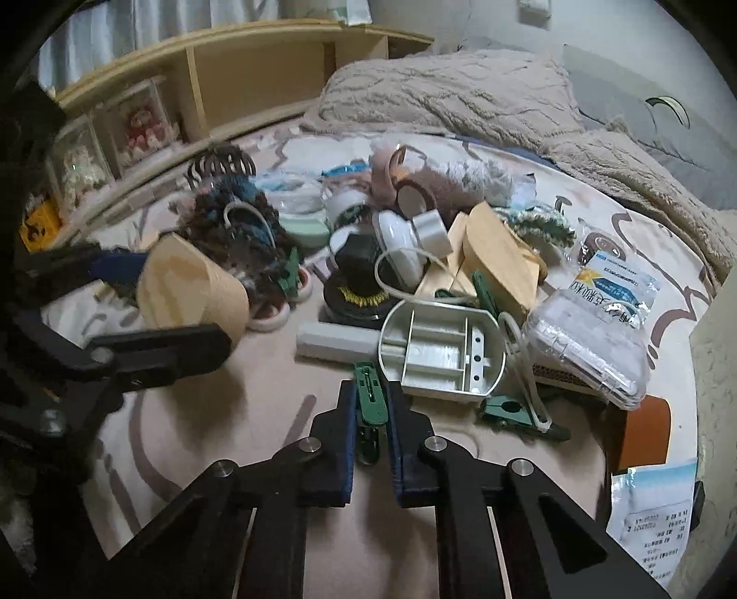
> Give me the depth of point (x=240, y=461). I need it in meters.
0.115 meters
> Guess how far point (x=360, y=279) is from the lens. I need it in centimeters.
16.3 centimeters
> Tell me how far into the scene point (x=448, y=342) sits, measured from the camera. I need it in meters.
0.147 meters
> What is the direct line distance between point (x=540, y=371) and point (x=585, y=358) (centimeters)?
2.8 centimeters
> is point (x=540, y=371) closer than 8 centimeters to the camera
no
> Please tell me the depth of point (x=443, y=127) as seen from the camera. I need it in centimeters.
46.1 centimeters
